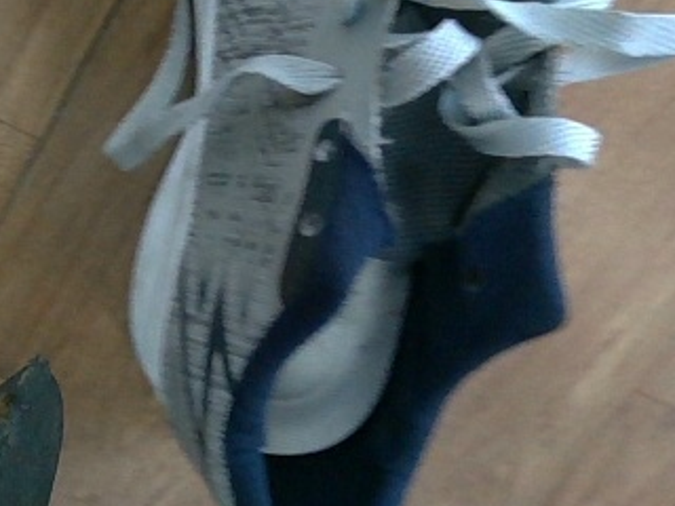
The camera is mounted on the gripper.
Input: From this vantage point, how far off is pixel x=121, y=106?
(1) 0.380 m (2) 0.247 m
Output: (2) 0.247 m
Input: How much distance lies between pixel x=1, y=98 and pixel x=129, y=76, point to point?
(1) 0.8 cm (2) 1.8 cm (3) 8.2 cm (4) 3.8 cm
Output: (4) 3.8 cm
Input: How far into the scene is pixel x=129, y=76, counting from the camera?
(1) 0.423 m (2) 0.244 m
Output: (2) 0.244 m
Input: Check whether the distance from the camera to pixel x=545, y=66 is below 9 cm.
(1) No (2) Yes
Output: (1) No
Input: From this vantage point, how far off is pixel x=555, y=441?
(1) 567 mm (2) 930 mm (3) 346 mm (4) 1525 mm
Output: (3) 346 mm
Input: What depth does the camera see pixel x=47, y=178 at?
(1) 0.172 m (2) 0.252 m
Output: (2) 0.252 m
